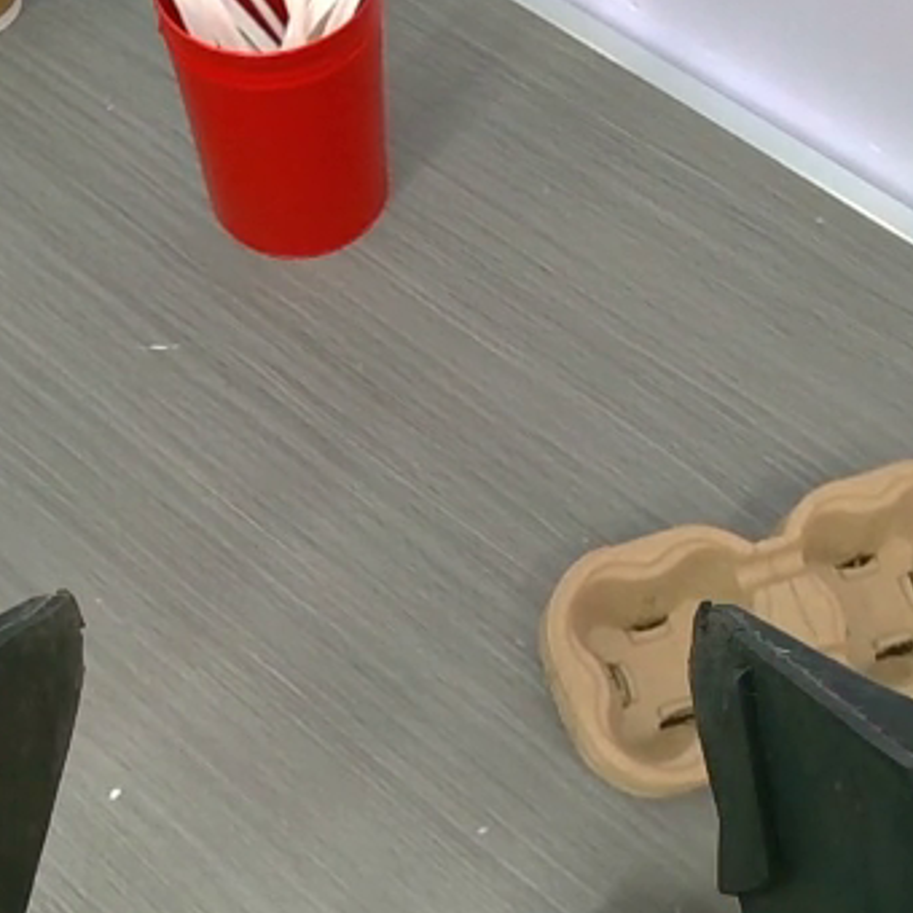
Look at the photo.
Q: How far are the tips of the gripper jaws from the moulded cardboard cup carrier at column 898, row 570? Reply in plain English.
A: Right now, the moulded cardboard cup carrier at column 898, row 570 is 425mm from the gripper tips.
